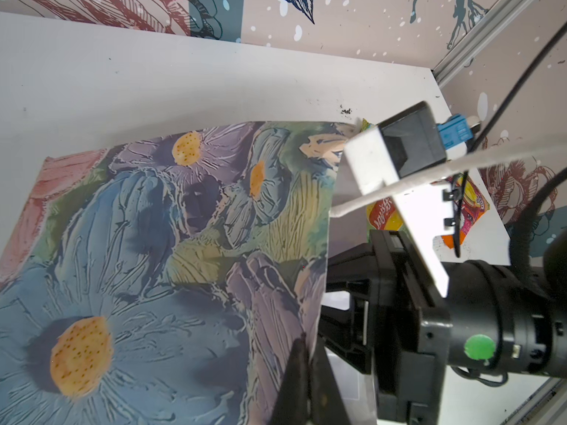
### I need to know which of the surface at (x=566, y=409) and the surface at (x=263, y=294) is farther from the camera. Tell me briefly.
It's the surface at (x=566, y=409).

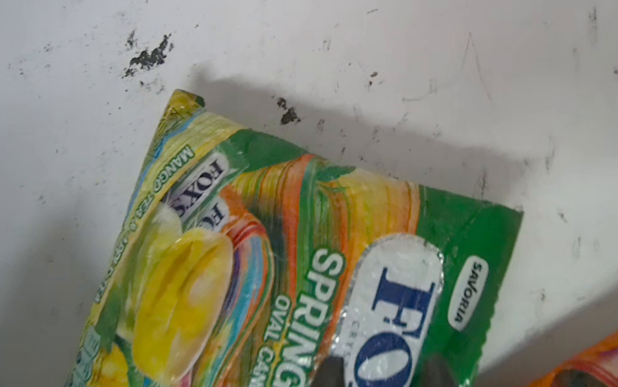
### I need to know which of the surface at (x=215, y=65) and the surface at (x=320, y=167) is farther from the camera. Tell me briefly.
It's the surface at (x=215, y=65).

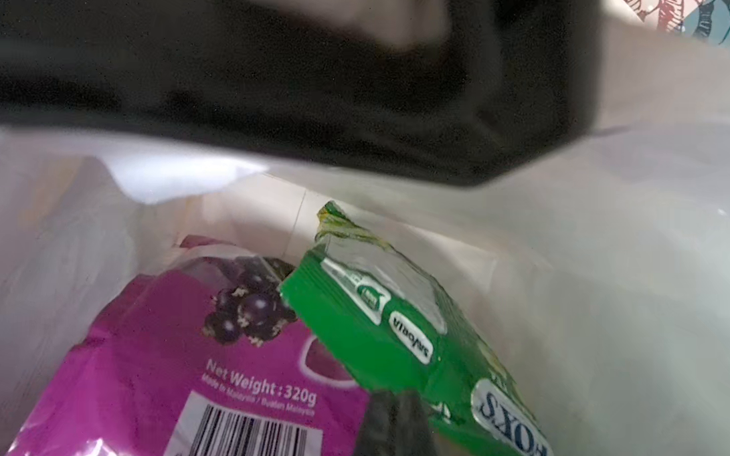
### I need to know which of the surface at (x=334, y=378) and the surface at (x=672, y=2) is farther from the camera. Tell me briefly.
It's the surface at (x=672, y=2).

